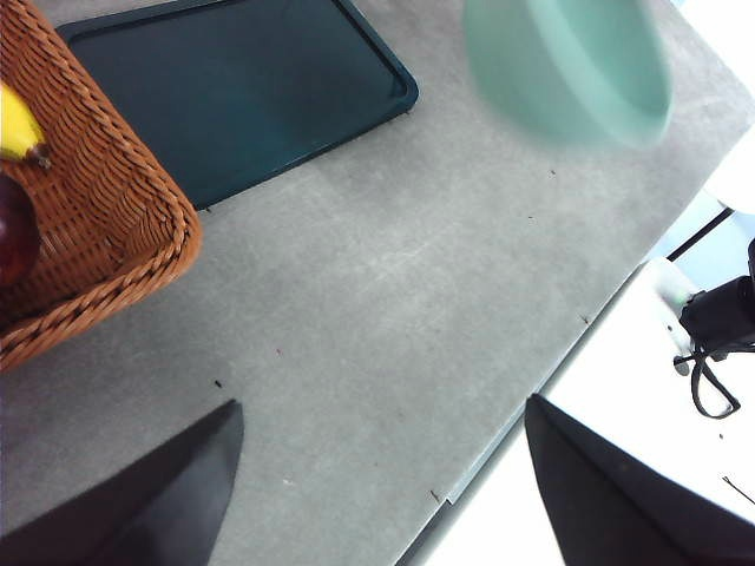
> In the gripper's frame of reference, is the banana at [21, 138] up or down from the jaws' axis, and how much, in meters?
Move 0.043 meters up.
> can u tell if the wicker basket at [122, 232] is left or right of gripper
For the wicker basket at [122, 232], it's left.
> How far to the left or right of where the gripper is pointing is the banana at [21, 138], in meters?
0.199 meters left or so.
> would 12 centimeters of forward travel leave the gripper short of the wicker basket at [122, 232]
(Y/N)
Y
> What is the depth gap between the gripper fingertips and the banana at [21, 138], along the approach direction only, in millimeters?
Roughly 196 millimeters ahead of the tips.
